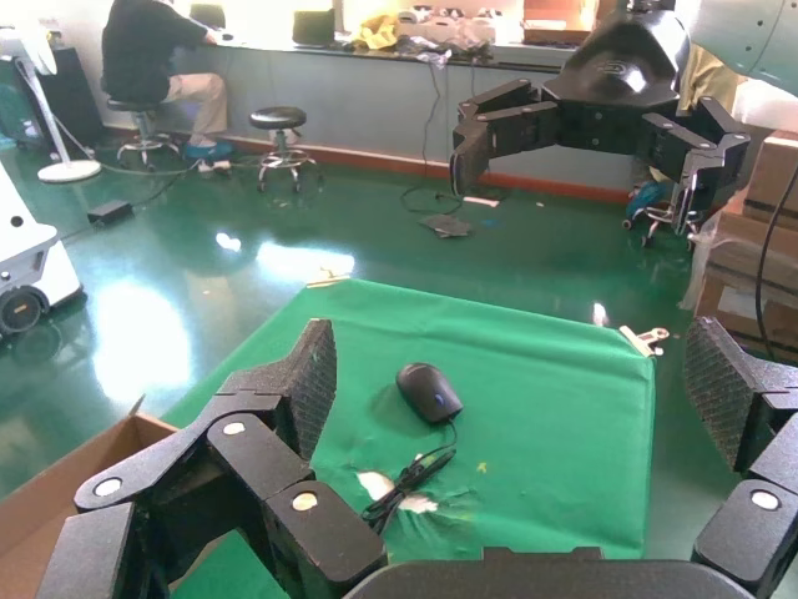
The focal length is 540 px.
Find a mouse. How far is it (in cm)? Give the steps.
Location: (427, 392)
Endpoints: (408, 365), (449, 423)
Size in the image = √((449 − 408)² + (423 − 365)²) = 71 px
Actual size ≈ 9.3 cm
Depth = focal length × actual size / size in the image = 540 × 9.3 / 71 = 70.7 cm
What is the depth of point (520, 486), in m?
0.60
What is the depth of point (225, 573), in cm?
50.9
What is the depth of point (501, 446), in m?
0.64
